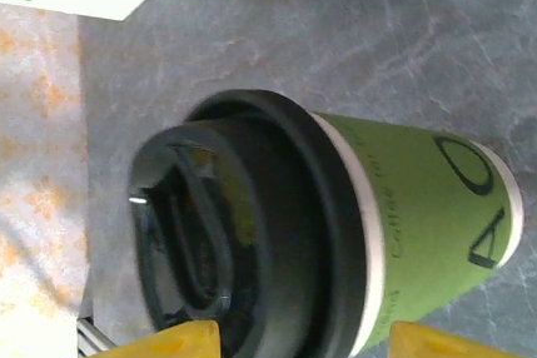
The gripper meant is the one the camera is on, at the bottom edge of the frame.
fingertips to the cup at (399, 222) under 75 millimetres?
Yes
